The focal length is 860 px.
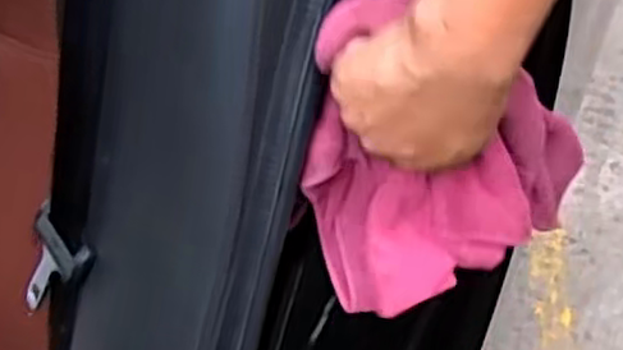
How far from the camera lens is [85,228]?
1.923 ft

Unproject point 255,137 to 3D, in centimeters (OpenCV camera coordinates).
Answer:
(-3.4, -2.3, 51.6)

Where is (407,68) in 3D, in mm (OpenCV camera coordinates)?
(47, -52, 421)

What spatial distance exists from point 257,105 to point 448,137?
12.5 centimetres

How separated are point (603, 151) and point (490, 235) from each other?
1109mm

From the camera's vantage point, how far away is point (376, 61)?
432 mm

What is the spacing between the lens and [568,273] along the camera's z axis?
1.419 meters

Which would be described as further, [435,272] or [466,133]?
[435,272]

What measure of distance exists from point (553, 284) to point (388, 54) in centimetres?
107.1

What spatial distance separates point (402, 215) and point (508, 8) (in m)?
0.187

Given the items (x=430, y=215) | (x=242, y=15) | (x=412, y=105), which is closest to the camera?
(x=412, y=105)

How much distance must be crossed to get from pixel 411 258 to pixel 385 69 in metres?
0.169

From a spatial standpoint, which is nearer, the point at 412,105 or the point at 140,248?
the point at 412,105

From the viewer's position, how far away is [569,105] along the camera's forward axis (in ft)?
5.345

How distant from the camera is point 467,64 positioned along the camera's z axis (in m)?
0.403

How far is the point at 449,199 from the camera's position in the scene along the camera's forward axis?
0.534 m

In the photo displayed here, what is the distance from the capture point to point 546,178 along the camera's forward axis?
0.553 metres

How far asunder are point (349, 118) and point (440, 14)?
0.086m

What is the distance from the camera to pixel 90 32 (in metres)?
0.551

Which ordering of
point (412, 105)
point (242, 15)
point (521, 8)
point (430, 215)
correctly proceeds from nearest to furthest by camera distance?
point (521, 8), point (412, 105), point (242, 15), point (430, 215)

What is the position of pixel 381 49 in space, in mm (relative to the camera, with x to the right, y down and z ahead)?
(35, -63, 429)

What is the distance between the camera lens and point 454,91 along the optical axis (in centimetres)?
41.5

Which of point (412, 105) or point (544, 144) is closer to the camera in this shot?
point (412, 105)
